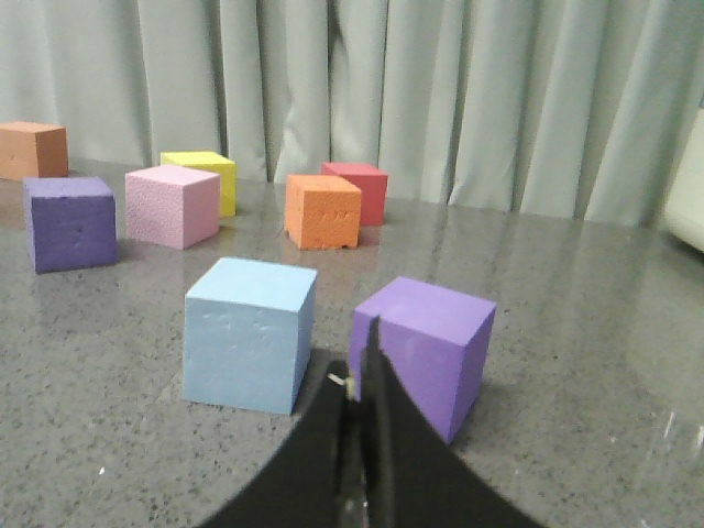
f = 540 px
the purple cube at <69, 211> sideways correction:
Left 21.8 centimeters.
forward reach from the gripper tips to the purple cube at <69, 211>:
30.1 centimeters.
